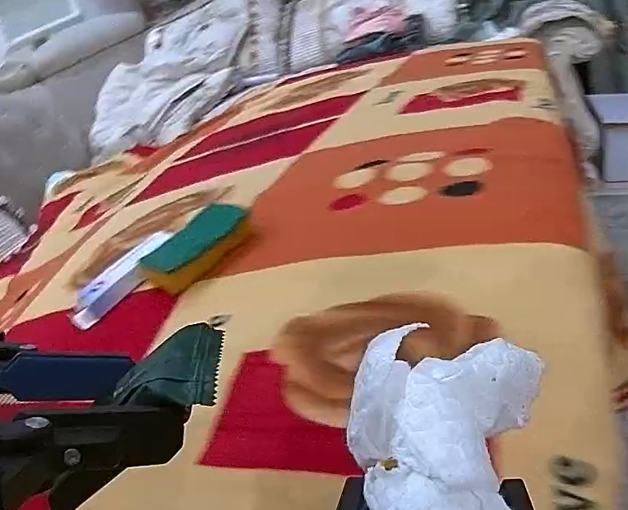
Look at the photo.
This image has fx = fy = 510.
- Depth estimate for the spot at pixel (594, 493), please.
- The estimated depth of the spot at pixel (594, 493) from the camera is 16.5 cm.
- Estimate how far from the lens the spot at pixel (320, 72) is.
- The depth at the spot at pixel (320, 72) is 112.2 cm.
- How far back from the lens is the spot at pixel (28, 475)?
- The distance from the camera to the spot at pixel (28, 475) is 10.3 cm.
- How far apart, point to point, are the spot at pixel (594, 493) and the spot at pixel (320, 72)?
- The distance from the spot at pixel (594, 493) to the spot at pixel (320, 72) is 109.2 cm.
- What's the depth of the spot at pixel (380, 113) in this frame?
- Along the camera's viewing axis, the spot at pixel (380, 113) is 68.4 cm out.
- How far is the spot at pixel (225, 71) from me, looking through this camera?
- The camera is separated from the spot at pixel (225, 71) by 180.7 cm.
